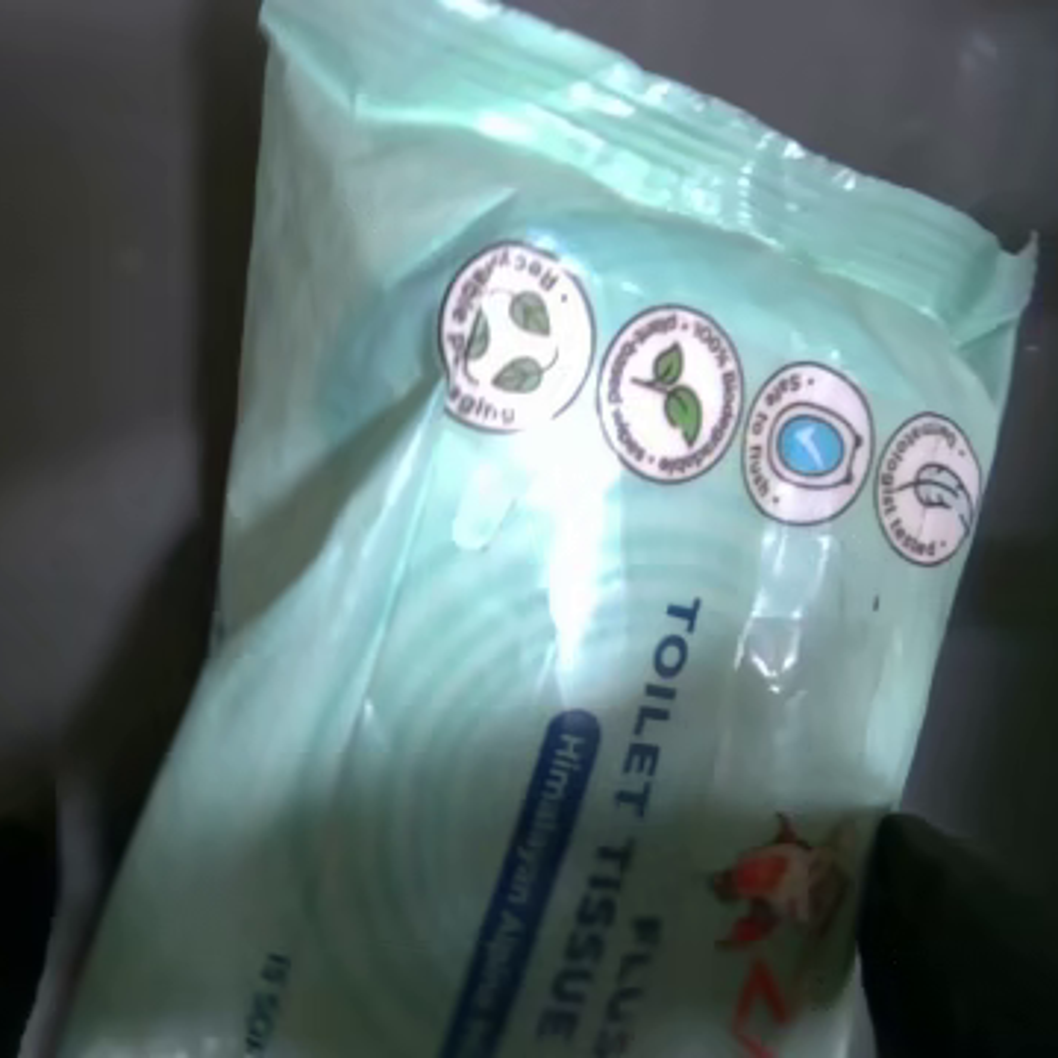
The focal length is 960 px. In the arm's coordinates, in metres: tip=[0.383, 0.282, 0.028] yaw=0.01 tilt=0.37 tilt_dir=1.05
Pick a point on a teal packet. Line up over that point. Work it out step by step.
Teal packet: at (630, 342)
Going straight down, the gripper lands at: (426, 870)
Offset right in the picture ≈ 0.014 m
Offset up in the picture ≈ 0.052 m
Picture right, in the arm's axes = (cos(yaw), sin(yaw)) = (cos(0.01), sin(0.01)) = (1.000, 0.010)
Picture up, in the arm's axes = (-sin(yaw), cos(yaw)) = (-0.010, 1.000)
Move = offset right × picture right + offset up × picture up = 0.014 × (1.000, 0.010) + 0.052 × (-0.010, 1.000) = (0.013, 0.052) m
New position = tip + move = (0.383, 0.282) + (0.013, 0.052) = (0.396, 0.334) m
Distance to move = √(0.013² + 0.052²) = 0.054 m
Lined up before the move (within 0.02 m)? 0.054 ≥ 0.02, so no
